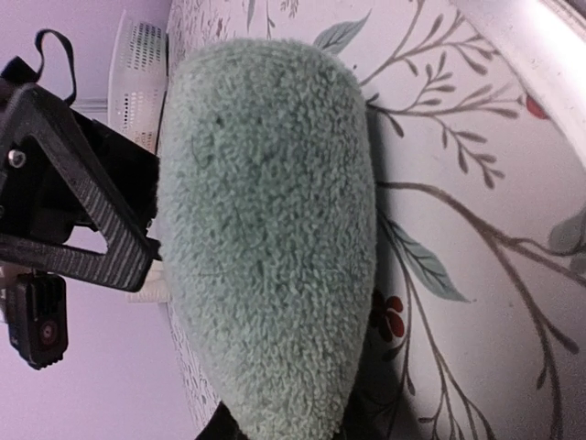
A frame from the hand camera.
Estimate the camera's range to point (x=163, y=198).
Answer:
roughly 6.0 cm
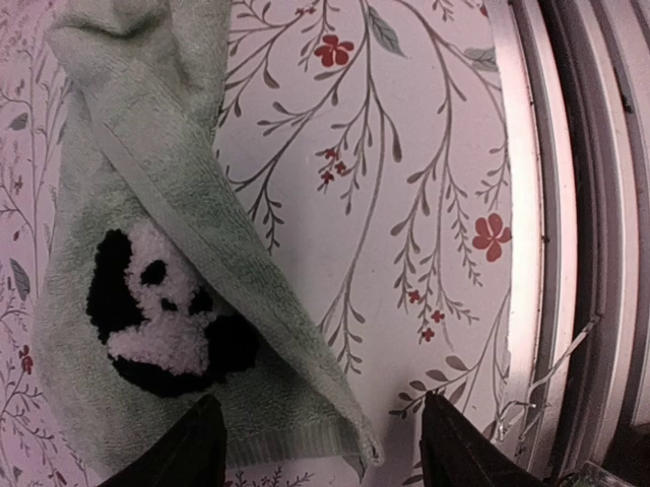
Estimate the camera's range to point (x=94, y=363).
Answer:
roughly 13.1 cm
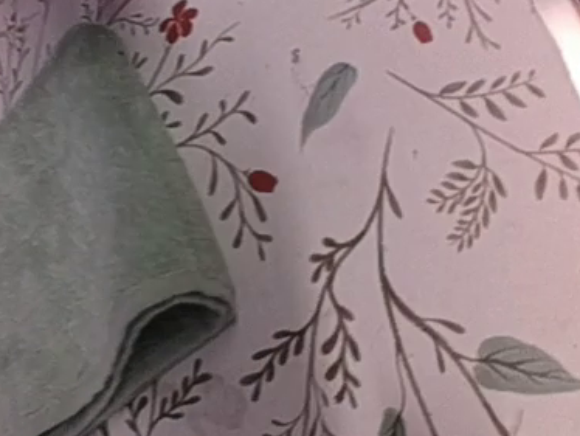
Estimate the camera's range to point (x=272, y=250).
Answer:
roughly 16.2 cm
